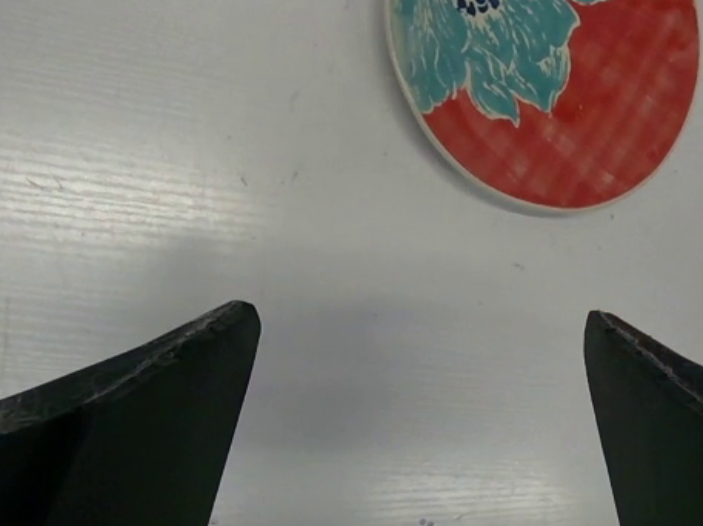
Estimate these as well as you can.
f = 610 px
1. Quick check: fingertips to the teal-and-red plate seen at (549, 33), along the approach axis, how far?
That'd be 25.1 centimeters.
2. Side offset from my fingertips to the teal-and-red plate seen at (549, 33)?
6.9 centimeters right or so.
